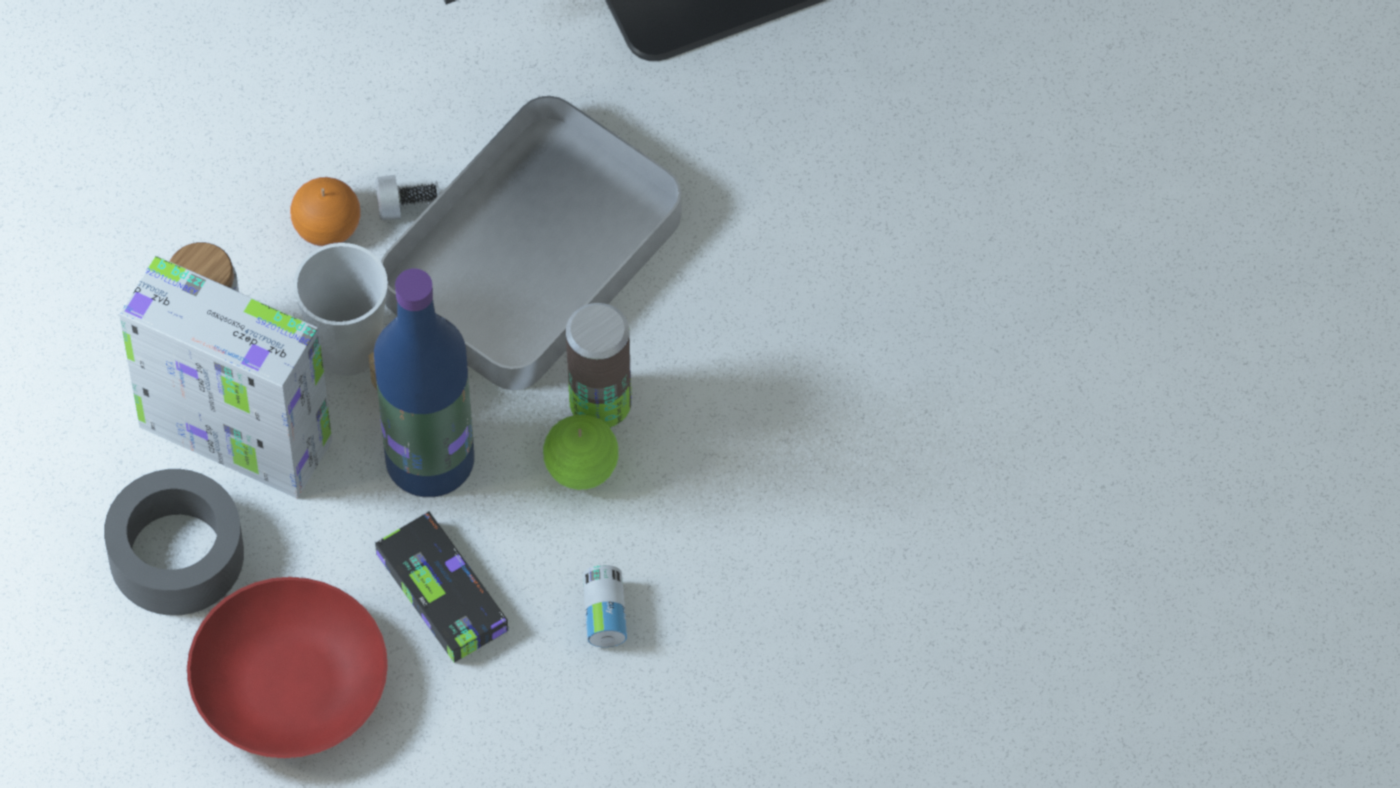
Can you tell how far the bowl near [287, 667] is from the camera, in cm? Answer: 524
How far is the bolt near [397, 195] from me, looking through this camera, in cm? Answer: 542
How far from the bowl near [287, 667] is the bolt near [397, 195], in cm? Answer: 44
